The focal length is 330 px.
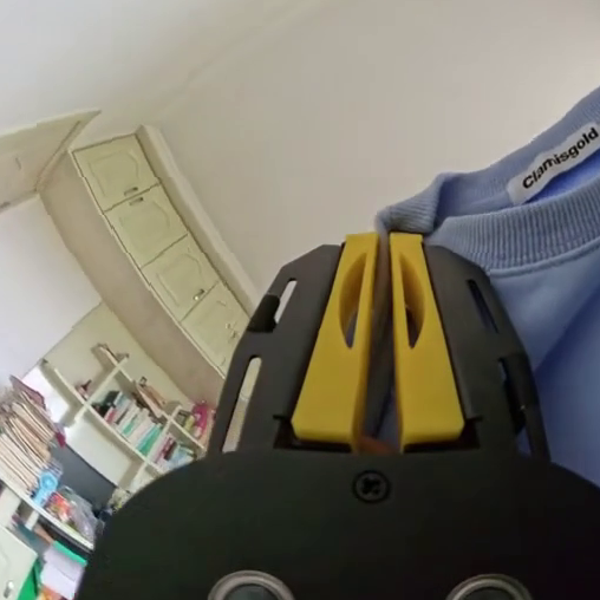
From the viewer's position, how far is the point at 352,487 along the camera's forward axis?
54mm

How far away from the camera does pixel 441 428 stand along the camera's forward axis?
6.4cm

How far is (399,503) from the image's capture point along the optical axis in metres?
0.050

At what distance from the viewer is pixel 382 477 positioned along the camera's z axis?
54 millimetres

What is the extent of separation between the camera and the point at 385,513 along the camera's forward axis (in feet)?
0.161

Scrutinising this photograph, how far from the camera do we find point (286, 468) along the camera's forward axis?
0.058 metres
